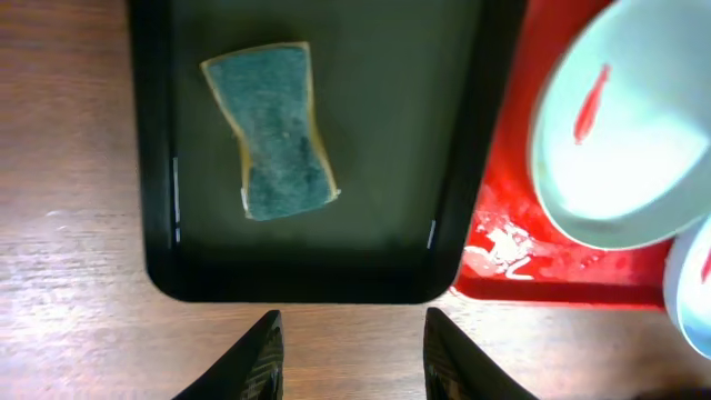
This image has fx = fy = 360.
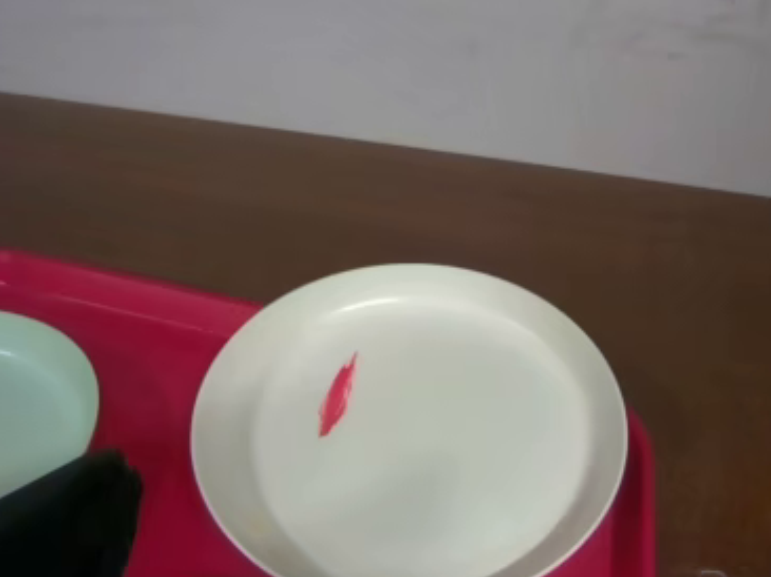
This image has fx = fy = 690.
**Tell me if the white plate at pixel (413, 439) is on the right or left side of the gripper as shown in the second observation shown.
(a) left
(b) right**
(a) left

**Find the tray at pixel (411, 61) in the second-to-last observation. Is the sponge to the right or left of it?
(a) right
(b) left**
(b) left

